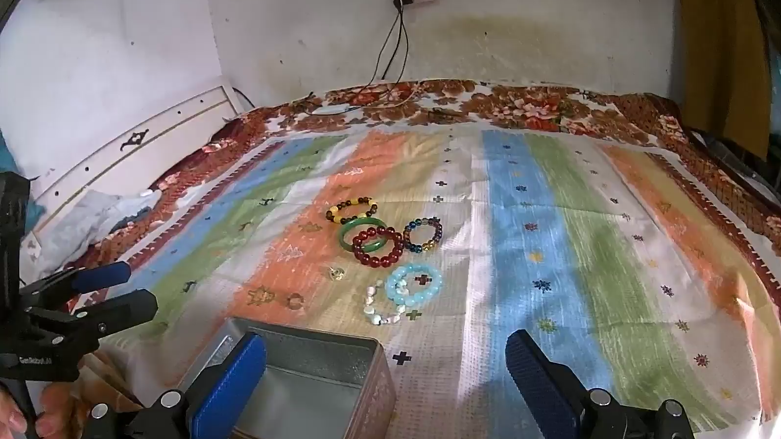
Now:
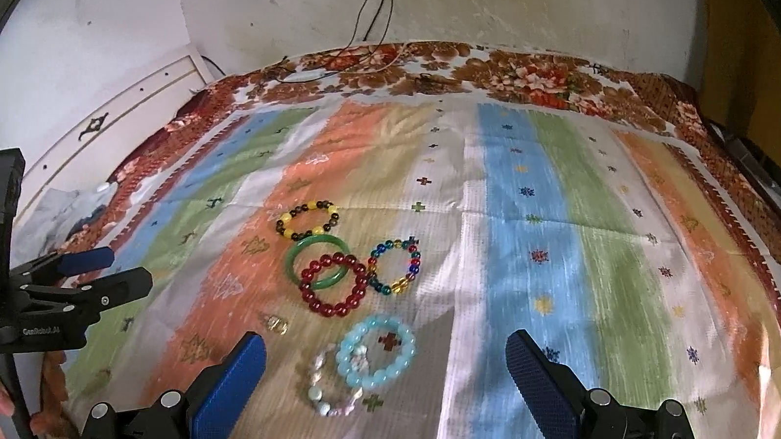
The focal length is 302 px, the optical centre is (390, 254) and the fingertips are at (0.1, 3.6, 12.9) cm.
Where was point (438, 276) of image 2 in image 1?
[456, 239]
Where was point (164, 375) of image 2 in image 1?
[231, 315]
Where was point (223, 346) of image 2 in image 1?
[288, 291]
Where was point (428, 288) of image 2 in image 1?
[449, 246]
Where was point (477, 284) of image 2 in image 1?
[485, 245]
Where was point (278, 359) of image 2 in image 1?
[336, 295]
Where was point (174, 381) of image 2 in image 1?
[241, 317]
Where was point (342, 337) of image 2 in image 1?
[387, 278]
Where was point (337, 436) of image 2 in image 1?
[388, 337]
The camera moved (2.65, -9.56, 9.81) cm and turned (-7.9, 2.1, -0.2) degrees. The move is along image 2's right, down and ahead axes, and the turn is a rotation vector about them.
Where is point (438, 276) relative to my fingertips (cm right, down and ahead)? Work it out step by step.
Match in image 1: (456, 239)
Lens distortion: small
With the camera's turn undone = (456, 239) rotated by (7.9, -2.1, 0.2) degrees = (446, 197)
Parallax in y = 197 - 276 = -79 px
Pixels from centre = 197 - 254 = -57 px
Depth = (focal length × move down - pixels from centre × move ahead) / parallax = (302 × (-9.56) - (-57) × 9.81) / (-79) = (-2887.12 - (-559.17)) / (-79) = -2327.95 / (-79) = 29.5 cm
Right of the camera = (x - centre x) × depth / focal length = (438 - 390) × 29.5 / 302 = 4.7 cm
Down from the camera = (y - centre y) × depth / focal length = (276 - 254) × 29.5 / 302 = 2.1 cm
From the fingertips = (right, down, depth) - fingertips = (4.7, 2.1, 29.5) - (0.1, 3.6, 12.9) = (4.6, -1.5, 16.6) cm
Is that point where the fingertips would close? no
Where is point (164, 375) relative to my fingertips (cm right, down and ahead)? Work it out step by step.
Match in image 1: (231, 315)
Lens distortion: too large to triangulate
Depth by eye ≈ 22.6 cm
Right of the camera ≈ -23.2 cm
Down from the camera ≈ 12.4 cm
From the fingertips = (right, down, depth) - fingertips = (-23.2, 12.4, 22.6) - (0.1, 3.6, 12.9) = (-23.3, 8.8, 9.7) cm
Is that point where the fingertips would close? no
